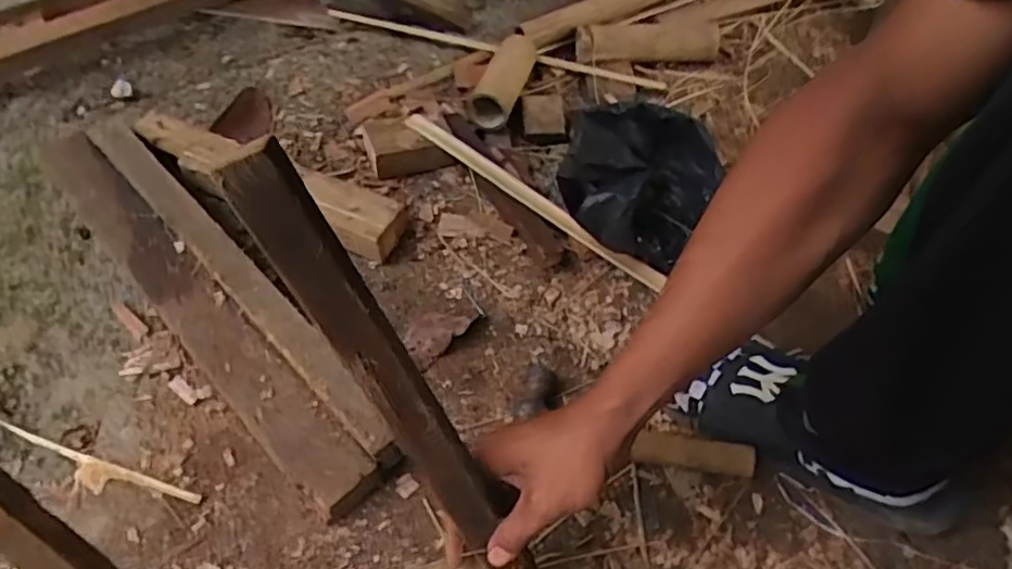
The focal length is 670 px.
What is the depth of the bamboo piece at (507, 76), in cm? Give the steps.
Opposite edges: (524, 36), (479, 128)
True span: about 13.4 cm
Apparent span = sqrt((524 - 479)^2 + (128 - 36)^2) = 102 px
Distance = focal length * true span / apparent span = 670 * 13.4 / 102 = 88.0 cm
